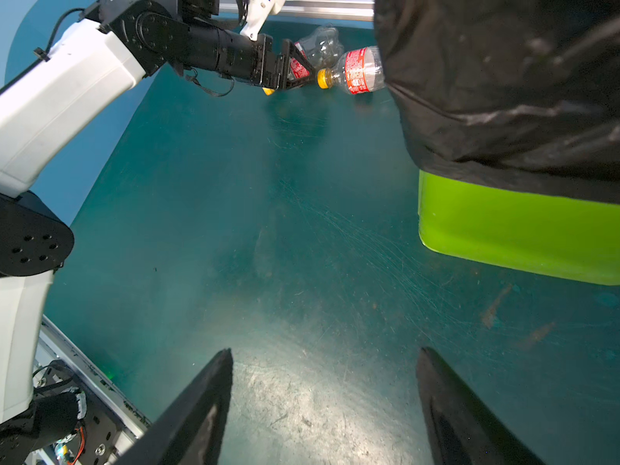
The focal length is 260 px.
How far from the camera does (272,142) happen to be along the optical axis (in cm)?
47.8

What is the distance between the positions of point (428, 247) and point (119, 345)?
1.760 feet

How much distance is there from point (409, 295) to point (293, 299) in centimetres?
16.4

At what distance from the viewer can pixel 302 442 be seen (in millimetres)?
352

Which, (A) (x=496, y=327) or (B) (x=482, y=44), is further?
(A) (x=496, y=327)

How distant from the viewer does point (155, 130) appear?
59.0 cm

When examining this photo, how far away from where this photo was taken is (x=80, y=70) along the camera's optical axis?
24.6 centimetres

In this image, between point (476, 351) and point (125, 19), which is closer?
point (125, 19)

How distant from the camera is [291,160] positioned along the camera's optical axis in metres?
0.46

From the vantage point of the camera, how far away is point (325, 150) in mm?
438

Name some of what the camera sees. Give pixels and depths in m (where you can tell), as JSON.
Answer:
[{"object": "lime-green bin", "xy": [550, 241]}, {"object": "black bag", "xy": [530, 80], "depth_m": 0.064}]

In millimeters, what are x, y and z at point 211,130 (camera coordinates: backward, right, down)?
(-533, -200, -199)

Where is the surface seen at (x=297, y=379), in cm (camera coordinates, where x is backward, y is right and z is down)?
(-37.1, -1.6, 18.7)

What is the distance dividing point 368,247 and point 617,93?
323mm

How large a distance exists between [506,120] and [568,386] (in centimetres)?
34.8

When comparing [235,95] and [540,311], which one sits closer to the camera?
[540,311]

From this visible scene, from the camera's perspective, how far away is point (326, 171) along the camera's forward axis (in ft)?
1.41

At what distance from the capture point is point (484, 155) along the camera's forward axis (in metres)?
0.10
